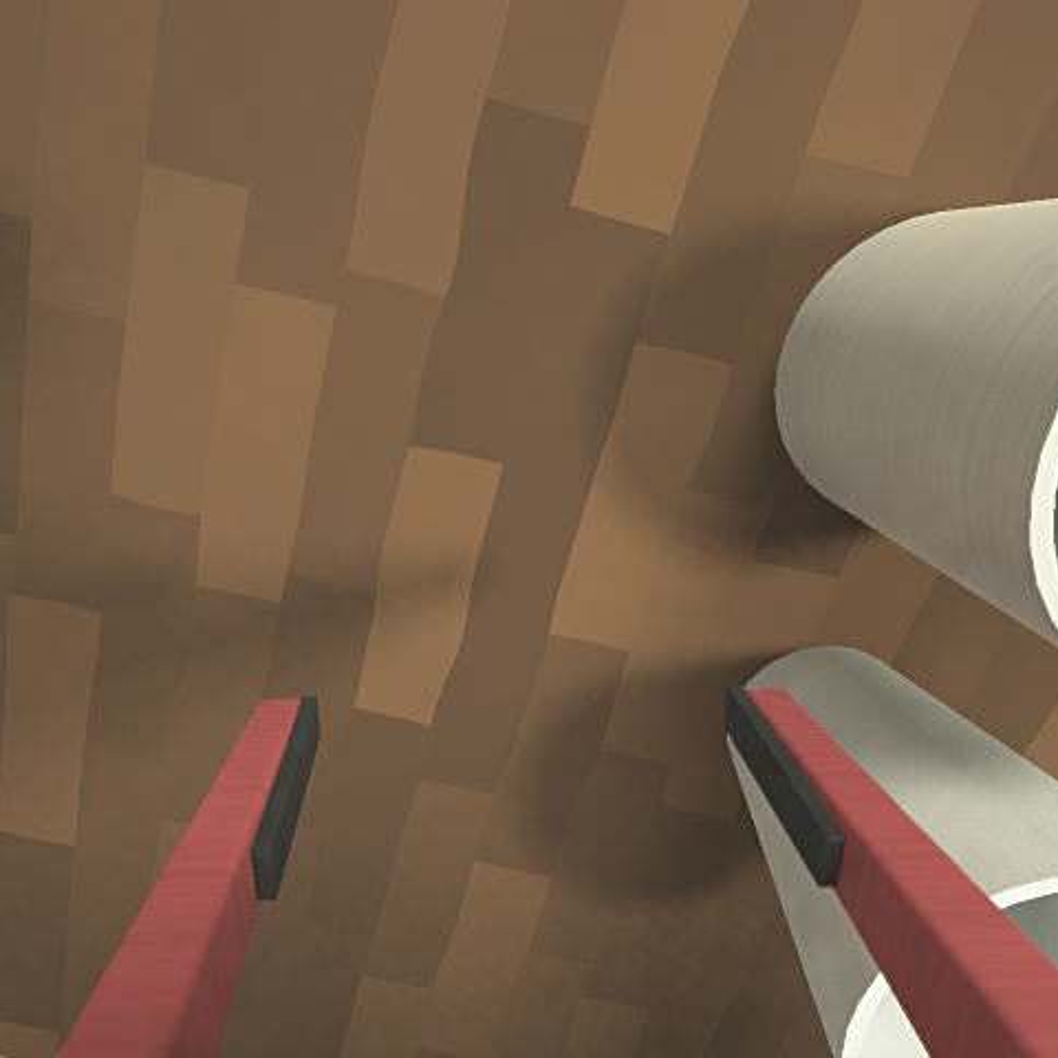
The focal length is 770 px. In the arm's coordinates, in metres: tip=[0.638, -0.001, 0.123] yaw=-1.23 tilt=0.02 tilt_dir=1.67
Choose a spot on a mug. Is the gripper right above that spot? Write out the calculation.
Mug: at (988, 402)
Where the gripper would land: (499, 533)
Offset right in the image ~ 0.068 m
Offset up in the image ~ 0.046 m
Image right, in the arm's axes = (cos(yaw), sin(yaw)) = (cos(-1.23), sin(-1.23)) = (0.334, -0.942)
Image up, in the arm's axes = (-sin(yaw), cos(yaw)) = (0.942, 0.334)
Move = offset right * image right + offset up * image up = 0.068 * (0.334, -0.942) + 0.046 * (0.942, 0.334) = (0.066, -0.049) m
New position = tip + move = (0.638, -0.001) + (0.066, -0.049) = (0.704, -0.050) m
Distance to move = sqrt(0.066**2 + (-0.049)**2) = 0.082 m
Lined up (within 0.02 m)? 0.082 >= 0.02, so no
